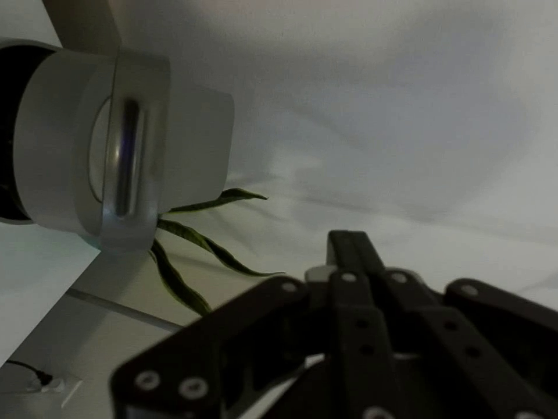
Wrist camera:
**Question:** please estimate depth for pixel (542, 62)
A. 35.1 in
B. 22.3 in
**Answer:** B. 22.3 in

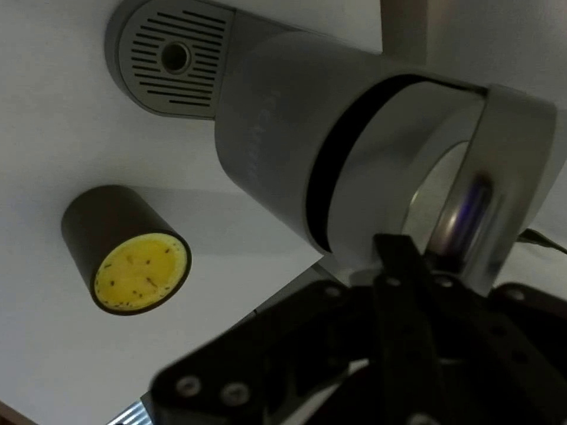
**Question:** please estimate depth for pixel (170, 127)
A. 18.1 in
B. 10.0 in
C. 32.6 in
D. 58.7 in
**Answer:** A. 18.1 in

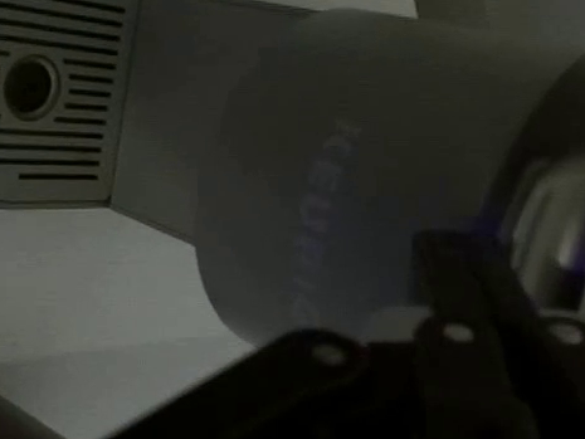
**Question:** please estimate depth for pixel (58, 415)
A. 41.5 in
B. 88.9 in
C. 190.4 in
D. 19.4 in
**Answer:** D. 19.4 in

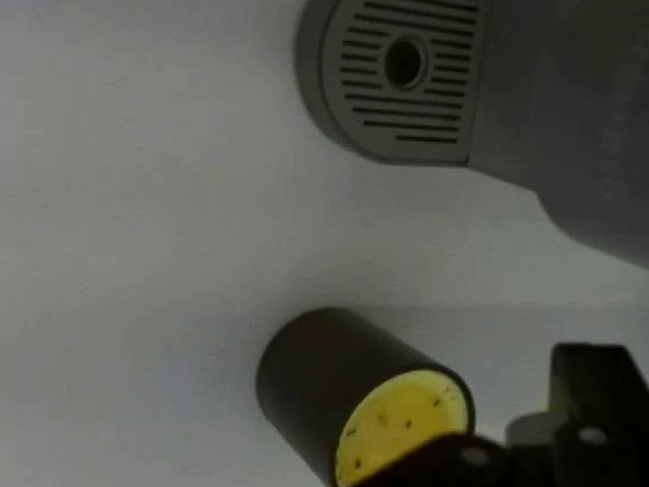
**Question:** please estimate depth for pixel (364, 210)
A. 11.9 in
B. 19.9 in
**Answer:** B. 19.9 in

